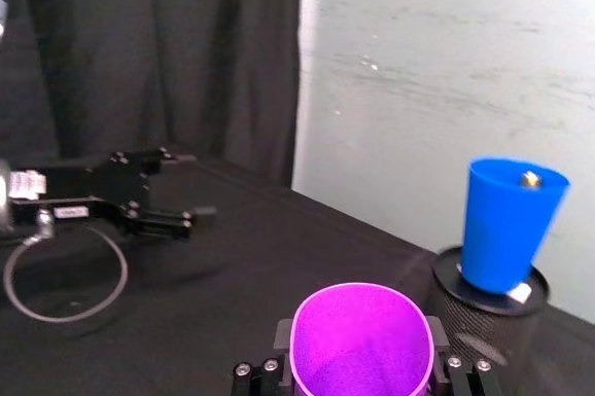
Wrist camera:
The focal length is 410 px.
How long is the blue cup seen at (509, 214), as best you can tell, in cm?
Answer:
about 9.4 centimeters
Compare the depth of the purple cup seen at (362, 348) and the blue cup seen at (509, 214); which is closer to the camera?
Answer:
the purple cup
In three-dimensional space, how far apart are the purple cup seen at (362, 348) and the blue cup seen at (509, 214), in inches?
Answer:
about 5.3 inches
